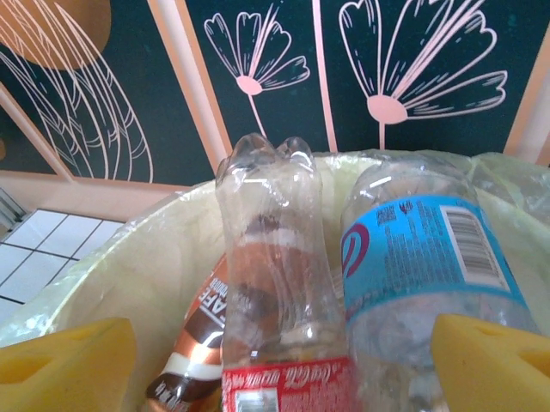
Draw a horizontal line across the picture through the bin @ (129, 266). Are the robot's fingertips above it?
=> no
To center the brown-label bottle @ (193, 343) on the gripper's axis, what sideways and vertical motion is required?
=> left 5.1 cm and down 9.0 cm
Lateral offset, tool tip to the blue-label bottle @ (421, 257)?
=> right 5.3 cm
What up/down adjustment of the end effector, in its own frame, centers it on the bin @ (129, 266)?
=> down 4.9 cm
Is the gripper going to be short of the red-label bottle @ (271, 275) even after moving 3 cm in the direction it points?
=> yes
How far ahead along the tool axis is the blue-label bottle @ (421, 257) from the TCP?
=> 3.8 cm
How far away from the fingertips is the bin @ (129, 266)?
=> 14.2 cm
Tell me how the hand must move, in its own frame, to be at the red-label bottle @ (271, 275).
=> left 0.4 cm, down 2.7 cm and forward 6.2 cm
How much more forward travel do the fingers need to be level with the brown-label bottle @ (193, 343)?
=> 7.7 cm
